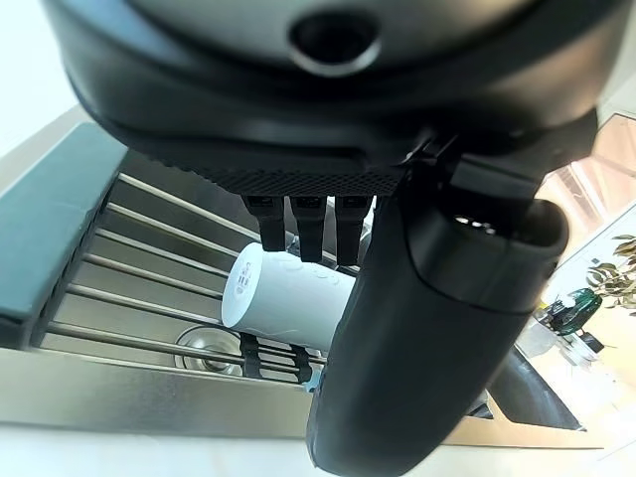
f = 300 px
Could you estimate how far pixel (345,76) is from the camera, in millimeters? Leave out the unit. 50
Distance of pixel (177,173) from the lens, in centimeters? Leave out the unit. 25.5
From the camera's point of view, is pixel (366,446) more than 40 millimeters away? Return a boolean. True
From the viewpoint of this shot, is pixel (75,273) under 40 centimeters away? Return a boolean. True
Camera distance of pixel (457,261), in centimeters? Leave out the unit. 6.3
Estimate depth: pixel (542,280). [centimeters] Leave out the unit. 6.4
